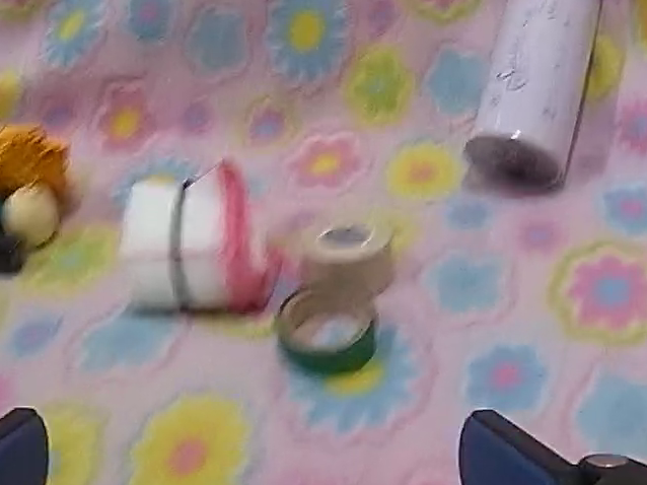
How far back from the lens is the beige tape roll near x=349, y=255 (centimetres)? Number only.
37.5
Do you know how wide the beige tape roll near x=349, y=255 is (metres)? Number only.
0.047
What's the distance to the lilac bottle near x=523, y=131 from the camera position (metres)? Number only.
0.411
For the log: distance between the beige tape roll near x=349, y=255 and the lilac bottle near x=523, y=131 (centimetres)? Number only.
13.1
